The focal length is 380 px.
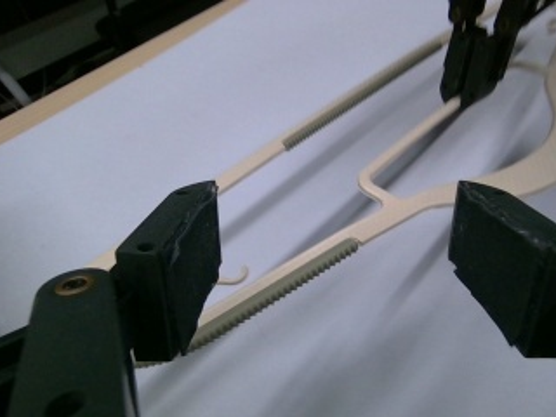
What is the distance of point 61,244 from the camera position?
28.1cm

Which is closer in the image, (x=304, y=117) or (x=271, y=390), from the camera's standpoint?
(x=271, y=390)

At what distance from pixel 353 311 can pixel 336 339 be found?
1.8 cm

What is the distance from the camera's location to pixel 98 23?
1.225m

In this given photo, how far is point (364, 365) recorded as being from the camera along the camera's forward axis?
181 millimetres

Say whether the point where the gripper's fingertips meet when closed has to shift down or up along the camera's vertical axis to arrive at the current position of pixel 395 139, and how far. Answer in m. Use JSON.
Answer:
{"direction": "up", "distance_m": 0.054}

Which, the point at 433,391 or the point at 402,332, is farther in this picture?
the point at 402,332

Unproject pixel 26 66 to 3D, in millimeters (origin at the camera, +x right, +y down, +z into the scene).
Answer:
(-948, -538, 1518)

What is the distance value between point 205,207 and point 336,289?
5.30 inches

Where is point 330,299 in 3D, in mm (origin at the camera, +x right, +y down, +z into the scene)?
(30, 51, 208)

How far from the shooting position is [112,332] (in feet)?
0.199

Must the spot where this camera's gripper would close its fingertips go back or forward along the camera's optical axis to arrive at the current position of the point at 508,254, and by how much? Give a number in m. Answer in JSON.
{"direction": "back", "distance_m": 0.033}

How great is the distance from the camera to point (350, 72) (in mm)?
353

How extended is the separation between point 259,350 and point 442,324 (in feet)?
0.312

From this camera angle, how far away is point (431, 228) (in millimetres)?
223

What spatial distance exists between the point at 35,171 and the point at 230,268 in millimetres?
224

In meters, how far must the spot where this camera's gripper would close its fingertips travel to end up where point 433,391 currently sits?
0.113

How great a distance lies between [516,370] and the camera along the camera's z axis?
0.164 m

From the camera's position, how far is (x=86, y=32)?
62.78 inches

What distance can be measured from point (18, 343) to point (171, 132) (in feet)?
0.966

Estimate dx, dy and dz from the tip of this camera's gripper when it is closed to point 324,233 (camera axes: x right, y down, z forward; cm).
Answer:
(0.9, 1.4, 12.8)

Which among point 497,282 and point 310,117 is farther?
point 310,117

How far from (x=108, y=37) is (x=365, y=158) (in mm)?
1154

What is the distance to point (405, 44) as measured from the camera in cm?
36.8

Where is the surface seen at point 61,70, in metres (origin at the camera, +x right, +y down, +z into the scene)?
(-0.876, -0.563, 1.615)

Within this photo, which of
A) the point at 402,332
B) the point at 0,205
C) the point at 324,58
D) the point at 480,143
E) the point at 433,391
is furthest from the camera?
the point at 324,58

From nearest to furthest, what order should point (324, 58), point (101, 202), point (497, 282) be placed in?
point (497, 282) < point (101, 202) < point (324, 58)
